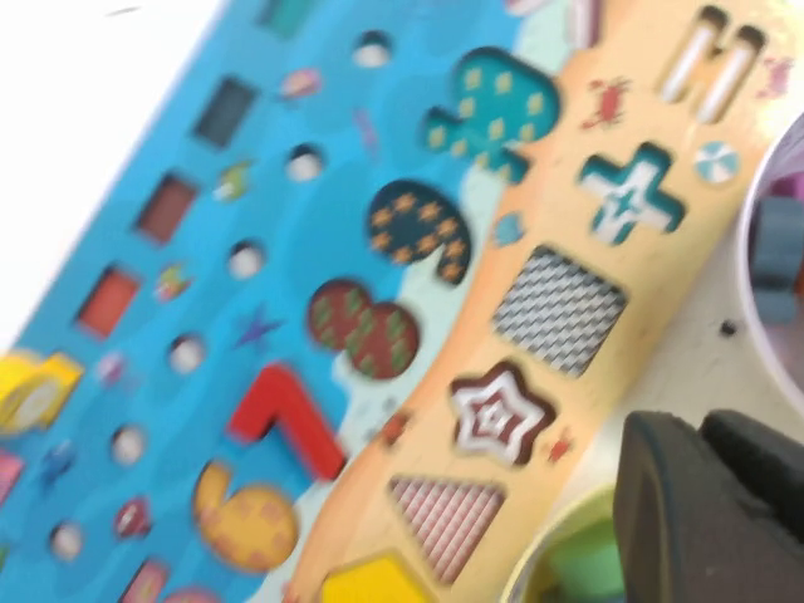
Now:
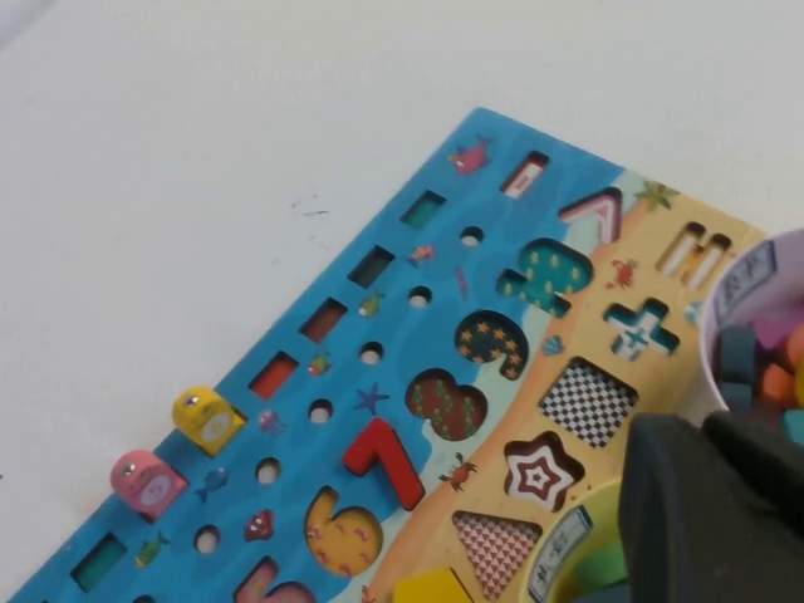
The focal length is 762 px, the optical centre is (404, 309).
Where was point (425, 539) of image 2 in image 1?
[354, 520]
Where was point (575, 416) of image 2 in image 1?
[542, 328]
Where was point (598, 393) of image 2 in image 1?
[572, 293]
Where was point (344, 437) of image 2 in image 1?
[228, 387]
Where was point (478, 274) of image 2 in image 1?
[391, 114]
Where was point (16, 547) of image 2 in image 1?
out of view
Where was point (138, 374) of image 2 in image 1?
out of view
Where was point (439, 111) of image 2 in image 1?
out of view
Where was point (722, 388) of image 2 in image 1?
[747, 291]
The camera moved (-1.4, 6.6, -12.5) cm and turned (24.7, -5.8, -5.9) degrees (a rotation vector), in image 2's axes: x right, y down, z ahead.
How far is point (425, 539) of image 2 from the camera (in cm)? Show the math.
Same point in image 1: (354, 520)
Lens distortion: small
Corrected for the turn = (354, 520) rotated by (-24.7, 5.8, 5.9) degrees = (383, 946)
Disparity in y = 946 - 539 = 407 px
Pixels from centre = 946 - 309 = 637 px
Depth = (focal length * move down - pixels from centre * move ahead) / disparity = (762 * 6.6 - 637 * (-12.5)) / 407 = (5029.2 - (-7962.5)) / 407 = 12991.7 / 407 = 31.9 cm
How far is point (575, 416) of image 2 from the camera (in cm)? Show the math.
Same point in image 1: (542, 328)
Lens distortion: small
Corrected for the turn = (542, 328) rotated by (-24.7, 5.8, 5.9) degrees = (624, 710)
Disparity in y = 710 - 416 = 294 px
Pixels from centre = 710 - 309 = 401 px
Depth = (focal length * move down - pixels from centre * move ahead) / disparity = (762 * 6.6 - 401 * (-12.5)) / 294 = (5029.2 - (-5012.5)) / 294 = 10041.7 / 294 = 34.2 cm
